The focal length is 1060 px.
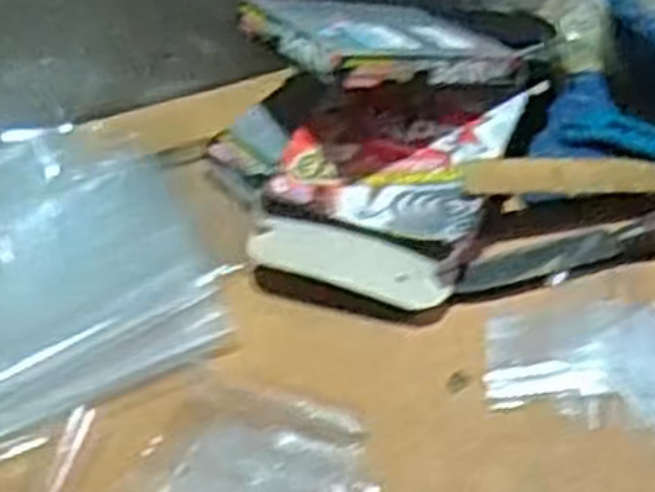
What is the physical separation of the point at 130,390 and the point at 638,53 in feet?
1.419

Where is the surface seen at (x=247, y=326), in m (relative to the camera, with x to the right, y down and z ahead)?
(-0.049, 0.050, 0.670)

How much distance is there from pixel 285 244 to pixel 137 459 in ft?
0.535

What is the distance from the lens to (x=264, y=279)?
68.8 cm

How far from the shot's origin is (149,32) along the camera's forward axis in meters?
0.772

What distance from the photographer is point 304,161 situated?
694mm

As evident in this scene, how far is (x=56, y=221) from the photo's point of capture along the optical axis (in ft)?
2.412

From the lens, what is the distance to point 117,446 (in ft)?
2.056

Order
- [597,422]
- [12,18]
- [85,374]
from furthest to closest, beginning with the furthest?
1. [12,18]
2. [85,374]
3. [597,422]

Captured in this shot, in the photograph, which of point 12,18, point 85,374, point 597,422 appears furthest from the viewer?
point 12,18

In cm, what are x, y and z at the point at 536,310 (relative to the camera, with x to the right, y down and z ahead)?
(12.7, 3.9, 63.1)

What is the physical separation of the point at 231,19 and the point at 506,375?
0.324 metres

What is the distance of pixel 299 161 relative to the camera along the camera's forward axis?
2.277 ft

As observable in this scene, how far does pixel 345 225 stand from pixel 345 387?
10.9 cm

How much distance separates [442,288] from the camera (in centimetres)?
65.9

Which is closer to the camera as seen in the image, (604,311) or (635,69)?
(604,311)

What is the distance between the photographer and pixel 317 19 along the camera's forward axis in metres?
0.694

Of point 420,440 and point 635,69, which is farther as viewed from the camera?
point 635,69

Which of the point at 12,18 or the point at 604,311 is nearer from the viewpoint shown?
the point at 604,311

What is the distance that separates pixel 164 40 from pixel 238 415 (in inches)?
11.53

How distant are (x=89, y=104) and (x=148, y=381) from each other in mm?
252

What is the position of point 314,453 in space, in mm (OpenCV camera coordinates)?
(-7, 118, 602)
